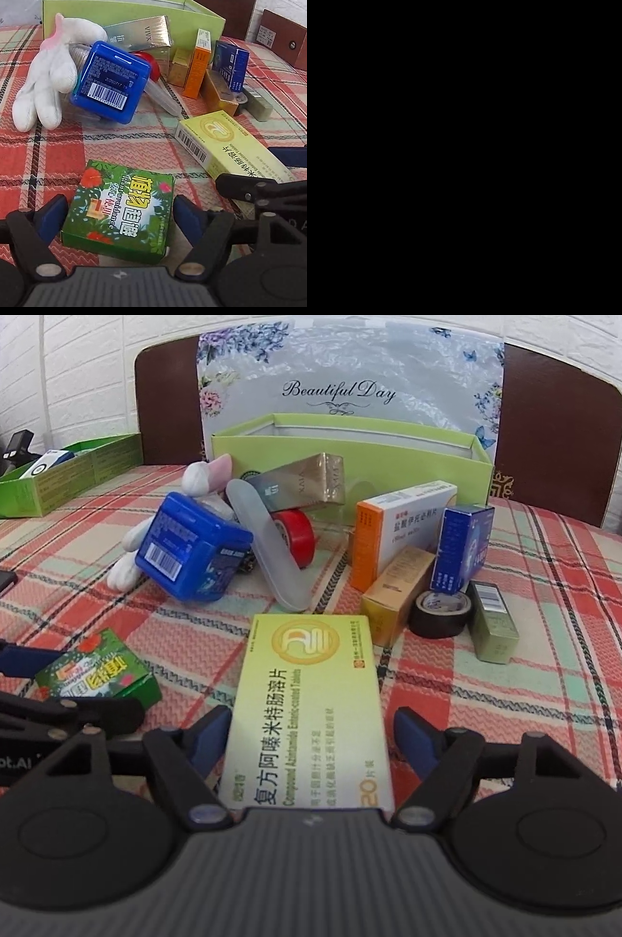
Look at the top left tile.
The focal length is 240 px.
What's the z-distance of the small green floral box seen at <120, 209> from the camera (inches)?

Somewhere near 5.4 in.

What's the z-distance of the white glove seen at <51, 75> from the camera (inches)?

Somewhere near 7.6 in.

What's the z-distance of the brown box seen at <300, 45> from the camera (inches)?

Somewhere near 17.8 in.

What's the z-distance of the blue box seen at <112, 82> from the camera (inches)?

Somewhere near 7.6 in.

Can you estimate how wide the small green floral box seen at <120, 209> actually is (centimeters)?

Something like 5.8 cm.

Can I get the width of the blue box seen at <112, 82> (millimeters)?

53 mm, roughly.

